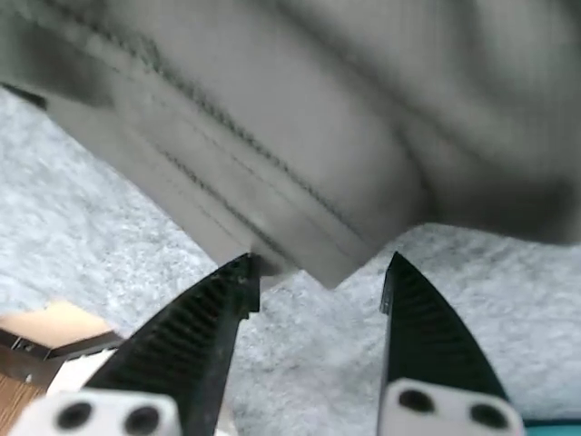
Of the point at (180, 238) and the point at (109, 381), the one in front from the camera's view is the point at (109, 381).
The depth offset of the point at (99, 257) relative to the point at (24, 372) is -0.062 metres.
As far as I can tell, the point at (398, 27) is 0.084 metres from the camera.
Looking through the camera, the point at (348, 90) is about 0.095 metres away.
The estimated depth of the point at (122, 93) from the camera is 0.105 metres.
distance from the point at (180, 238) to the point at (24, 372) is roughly 0.138 metres
